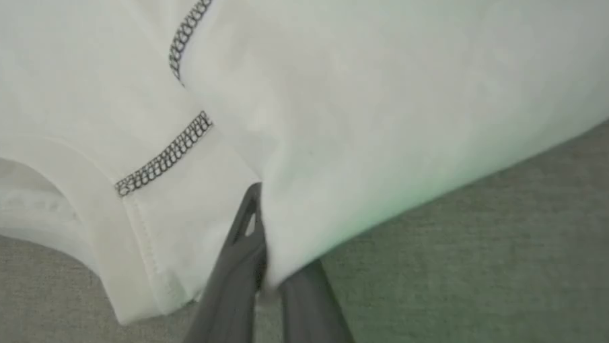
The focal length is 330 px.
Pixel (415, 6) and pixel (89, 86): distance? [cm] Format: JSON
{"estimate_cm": 15.8}

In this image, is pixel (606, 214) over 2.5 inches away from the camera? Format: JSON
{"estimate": true}

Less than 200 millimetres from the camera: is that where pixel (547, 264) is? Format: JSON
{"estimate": true}

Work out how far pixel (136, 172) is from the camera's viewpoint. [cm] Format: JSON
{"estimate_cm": 14.2}

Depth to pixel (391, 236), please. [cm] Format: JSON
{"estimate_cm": 10.8}

